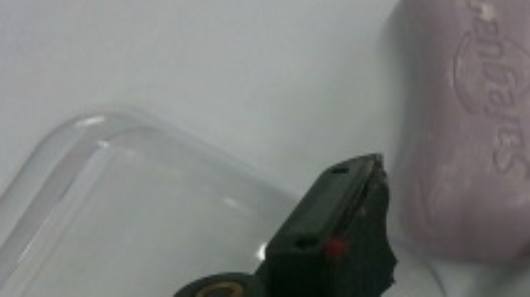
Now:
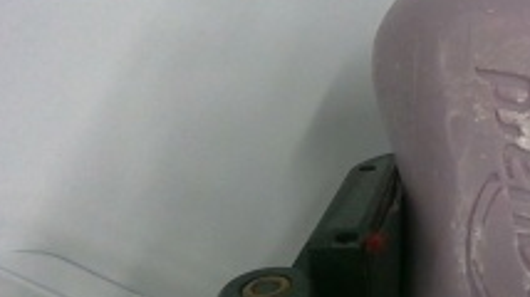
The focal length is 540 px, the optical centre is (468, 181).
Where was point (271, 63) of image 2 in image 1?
out of view
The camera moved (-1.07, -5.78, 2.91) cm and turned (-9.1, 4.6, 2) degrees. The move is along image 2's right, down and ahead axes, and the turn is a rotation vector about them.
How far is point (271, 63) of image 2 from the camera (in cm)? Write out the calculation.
Match in image 1: out of view, so can't triangulate
Estimated depth ≈ 13.4 cm
